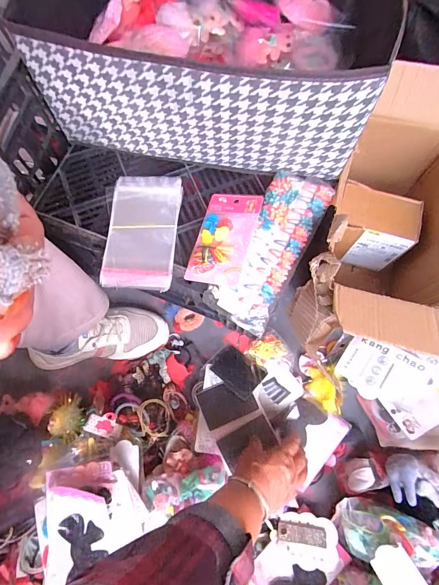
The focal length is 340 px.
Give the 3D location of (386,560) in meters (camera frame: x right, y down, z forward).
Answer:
(0.215, 0.345, 0.437)

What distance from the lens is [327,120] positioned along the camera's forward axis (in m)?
0.374

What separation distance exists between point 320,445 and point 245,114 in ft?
1.606

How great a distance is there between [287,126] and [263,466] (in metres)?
0.413

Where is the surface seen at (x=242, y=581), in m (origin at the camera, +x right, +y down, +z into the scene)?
(0.021, 0.268, 0.315)

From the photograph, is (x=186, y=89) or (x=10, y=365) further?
(x=10, y=365)

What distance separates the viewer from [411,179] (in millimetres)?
628

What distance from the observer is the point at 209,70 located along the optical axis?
0.331 metres

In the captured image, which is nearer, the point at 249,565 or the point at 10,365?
the point at 249,565

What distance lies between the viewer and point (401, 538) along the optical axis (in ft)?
1.470

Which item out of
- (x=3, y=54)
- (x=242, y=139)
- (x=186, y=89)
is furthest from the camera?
(x=3, y=54)

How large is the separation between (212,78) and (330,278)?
268mm

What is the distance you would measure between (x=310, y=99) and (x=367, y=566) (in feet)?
1.999

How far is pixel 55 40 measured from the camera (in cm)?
33.9

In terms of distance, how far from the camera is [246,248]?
44.3 cm

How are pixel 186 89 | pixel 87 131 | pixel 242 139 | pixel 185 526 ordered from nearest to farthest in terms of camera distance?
pixel 185 526, pixel 186 89, pixel 242 139, pixel 87 131

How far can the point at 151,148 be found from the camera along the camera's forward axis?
0.484 metres

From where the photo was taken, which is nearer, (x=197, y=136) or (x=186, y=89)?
(x=186, y=89)

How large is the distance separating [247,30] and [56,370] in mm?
639

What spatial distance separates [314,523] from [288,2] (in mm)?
768

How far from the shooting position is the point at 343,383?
600 mm

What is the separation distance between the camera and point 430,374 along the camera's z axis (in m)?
0.538

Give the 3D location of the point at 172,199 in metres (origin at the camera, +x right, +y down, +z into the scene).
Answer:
(-0.067, -0.133, 0.486)
